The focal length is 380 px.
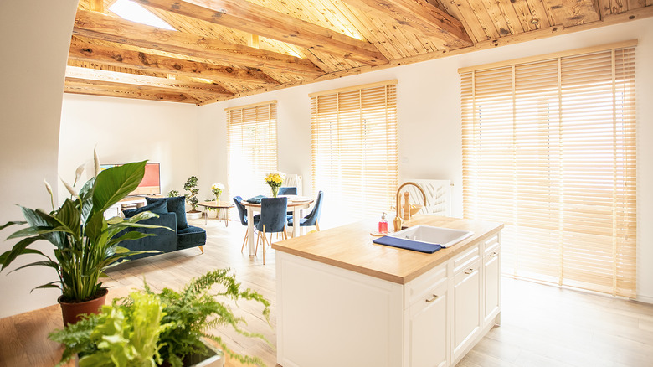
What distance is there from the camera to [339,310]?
206 cm

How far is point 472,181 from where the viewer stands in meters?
4.50

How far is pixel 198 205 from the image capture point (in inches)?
331

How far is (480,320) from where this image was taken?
266 centimetres

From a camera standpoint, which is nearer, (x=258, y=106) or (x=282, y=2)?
(x=282, y=2)

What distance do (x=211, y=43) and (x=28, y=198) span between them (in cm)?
353

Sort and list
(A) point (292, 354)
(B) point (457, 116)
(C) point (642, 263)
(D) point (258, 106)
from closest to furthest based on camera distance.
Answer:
1. (A) point (292, 354)
2. (C) point (642, 263)
3. (B) point (457, 116)
4. (D) point (258, 106)

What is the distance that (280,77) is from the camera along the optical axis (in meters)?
6.70

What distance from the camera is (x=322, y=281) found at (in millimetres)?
2121

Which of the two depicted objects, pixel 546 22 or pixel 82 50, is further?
pixel 82 50

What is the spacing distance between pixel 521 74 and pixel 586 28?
670 mm

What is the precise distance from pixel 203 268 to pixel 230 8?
3.04 m

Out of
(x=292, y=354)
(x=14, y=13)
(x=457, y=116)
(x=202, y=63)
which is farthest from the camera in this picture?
(x=202, y=63)

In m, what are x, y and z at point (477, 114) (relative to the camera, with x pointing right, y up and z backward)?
(1.75, 0.80, -4.40)

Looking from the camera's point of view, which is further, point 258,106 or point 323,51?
point 258,106

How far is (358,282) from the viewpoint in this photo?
77.5 inches

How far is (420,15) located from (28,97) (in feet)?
10.4

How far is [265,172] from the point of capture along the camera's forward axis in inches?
286

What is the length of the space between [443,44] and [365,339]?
3767 millimetres

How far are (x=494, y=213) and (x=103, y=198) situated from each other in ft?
13.3

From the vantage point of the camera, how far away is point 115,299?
0.96m

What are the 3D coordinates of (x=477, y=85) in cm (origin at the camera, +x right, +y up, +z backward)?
(174, 113, -439)

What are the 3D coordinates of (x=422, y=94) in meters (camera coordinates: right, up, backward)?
(1.23, 1.15, -4.88)
